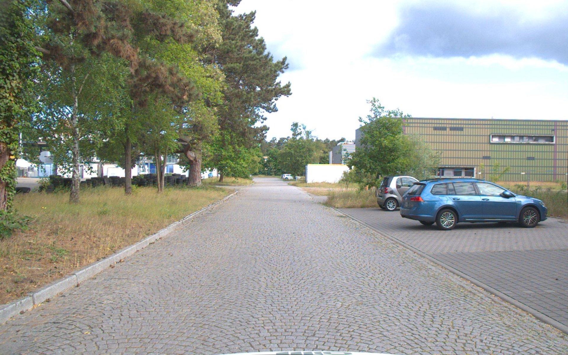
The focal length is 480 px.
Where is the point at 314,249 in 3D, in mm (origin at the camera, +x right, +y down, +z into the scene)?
(525, 1464, 9750)

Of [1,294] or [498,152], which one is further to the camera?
[498,152]

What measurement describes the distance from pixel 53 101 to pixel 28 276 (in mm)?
12212

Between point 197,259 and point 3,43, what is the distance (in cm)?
499

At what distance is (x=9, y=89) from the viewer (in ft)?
27.9

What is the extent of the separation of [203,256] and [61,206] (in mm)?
8196

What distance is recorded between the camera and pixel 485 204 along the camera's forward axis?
1453 cm

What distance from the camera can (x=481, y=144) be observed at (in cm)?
7835

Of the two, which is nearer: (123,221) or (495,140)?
(123,221)

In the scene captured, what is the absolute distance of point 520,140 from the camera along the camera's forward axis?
78837 millimetres

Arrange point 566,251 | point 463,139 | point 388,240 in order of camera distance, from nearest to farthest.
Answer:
1. point 566,251
2. point 388,240
3. point 463,139

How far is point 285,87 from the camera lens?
3867cm

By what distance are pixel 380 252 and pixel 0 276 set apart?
6.73 metres

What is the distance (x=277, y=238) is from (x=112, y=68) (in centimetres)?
1010

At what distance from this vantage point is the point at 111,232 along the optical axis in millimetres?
10363

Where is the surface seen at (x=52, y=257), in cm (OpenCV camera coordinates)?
(-363, 122, 736)

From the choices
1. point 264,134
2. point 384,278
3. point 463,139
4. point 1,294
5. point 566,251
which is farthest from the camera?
point 463,139

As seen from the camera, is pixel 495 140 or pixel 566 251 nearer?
pixel 566 251

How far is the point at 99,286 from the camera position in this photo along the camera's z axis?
6.64m

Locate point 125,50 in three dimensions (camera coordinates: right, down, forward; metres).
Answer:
(-3.88, -2.81, 11.36)

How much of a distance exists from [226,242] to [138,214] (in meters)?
3.67

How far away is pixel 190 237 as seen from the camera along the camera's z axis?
11881 mm

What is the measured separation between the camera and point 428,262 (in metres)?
9.29
